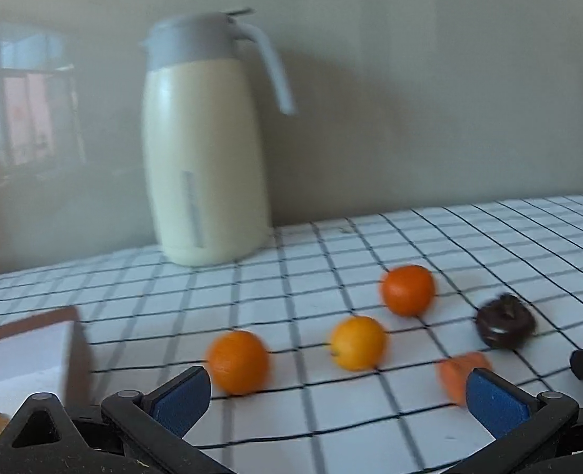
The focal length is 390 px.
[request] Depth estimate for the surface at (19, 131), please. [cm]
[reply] 48
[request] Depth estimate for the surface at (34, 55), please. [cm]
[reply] 45
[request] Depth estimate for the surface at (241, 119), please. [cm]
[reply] 40
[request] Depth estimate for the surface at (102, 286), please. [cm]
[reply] 41
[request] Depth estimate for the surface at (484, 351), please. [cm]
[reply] 23
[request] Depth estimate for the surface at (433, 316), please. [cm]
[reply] 28
